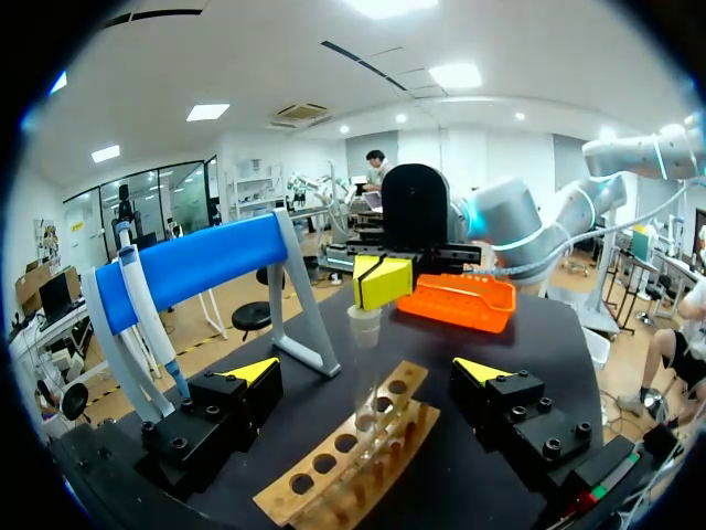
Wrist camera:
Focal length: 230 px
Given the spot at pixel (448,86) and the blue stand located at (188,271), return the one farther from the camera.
the spot at pixel (448,86)
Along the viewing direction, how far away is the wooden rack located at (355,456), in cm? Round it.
16cm
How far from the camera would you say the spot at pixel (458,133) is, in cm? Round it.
406cm
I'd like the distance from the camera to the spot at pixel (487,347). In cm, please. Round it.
41cm
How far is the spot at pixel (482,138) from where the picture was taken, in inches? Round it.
151in
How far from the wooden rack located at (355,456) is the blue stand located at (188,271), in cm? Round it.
25cm
